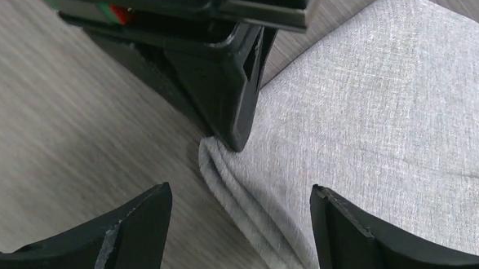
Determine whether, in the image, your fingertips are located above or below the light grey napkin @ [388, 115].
The fingertips appear below the light grey napkin @ [388, 115] in the image.
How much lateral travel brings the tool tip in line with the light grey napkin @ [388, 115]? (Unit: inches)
About 4.1 inches to the right.
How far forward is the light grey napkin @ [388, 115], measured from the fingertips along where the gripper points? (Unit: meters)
About 0.090 meters.
